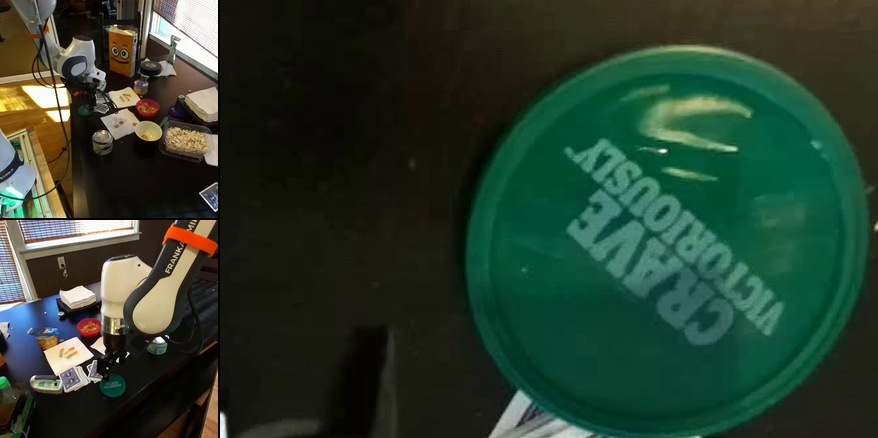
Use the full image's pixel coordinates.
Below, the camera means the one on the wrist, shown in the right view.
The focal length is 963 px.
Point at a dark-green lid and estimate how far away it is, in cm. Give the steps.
Location: (668, 242)
Opposite edges: (466, 244), (867, 244)
Size in the image = 867 - 466 = 401 px
Physical size ≈ 8.8 cm
Depth = focal length * physical size / size in the image = 963 * 8.8 / 401 = 21.1 cm
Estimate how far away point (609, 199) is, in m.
0.202
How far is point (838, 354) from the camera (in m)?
0.234
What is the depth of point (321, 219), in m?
0.206
